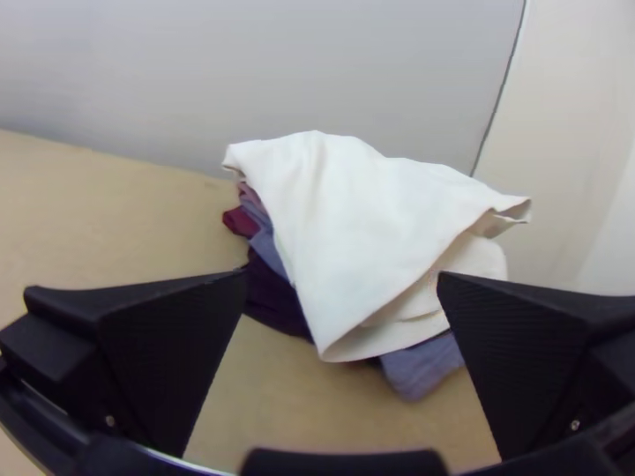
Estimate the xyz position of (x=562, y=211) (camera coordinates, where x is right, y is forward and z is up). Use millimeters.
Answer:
(873, 825, 66)

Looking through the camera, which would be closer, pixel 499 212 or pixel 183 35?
pixel 499 212

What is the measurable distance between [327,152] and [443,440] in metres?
0.30

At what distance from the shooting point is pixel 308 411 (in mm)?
196

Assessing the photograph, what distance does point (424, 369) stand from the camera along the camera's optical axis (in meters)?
0.21

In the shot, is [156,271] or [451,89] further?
[451,89]

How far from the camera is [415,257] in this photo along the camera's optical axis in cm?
20.4

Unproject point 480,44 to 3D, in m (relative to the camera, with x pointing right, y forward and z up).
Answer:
(0.375, 0.524, 0.445)

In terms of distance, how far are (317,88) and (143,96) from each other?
35.8cm

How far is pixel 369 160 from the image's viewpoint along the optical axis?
29.8 cm

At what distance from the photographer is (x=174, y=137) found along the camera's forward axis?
537 millimetres

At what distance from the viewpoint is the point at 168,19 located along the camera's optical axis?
1.371 ft

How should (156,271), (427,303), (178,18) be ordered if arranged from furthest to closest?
(178,18) > (156,271) > (427,303)

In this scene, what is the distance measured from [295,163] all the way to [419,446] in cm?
27.4

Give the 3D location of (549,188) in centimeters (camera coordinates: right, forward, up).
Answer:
(74.9, 76.1, 14.1)

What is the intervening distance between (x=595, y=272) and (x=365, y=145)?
1.41 meters

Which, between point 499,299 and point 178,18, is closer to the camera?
point 499,299

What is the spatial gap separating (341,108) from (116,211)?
1.488 feet

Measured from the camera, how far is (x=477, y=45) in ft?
1.72

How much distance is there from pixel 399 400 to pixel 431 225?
0.482 ft

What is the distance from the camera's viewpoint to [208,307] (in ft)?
0.27

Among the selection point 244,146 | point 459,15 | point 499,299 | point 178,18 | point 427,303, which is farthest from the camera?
point 459,15

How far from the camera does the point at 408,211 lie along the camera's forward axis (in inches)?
9.07
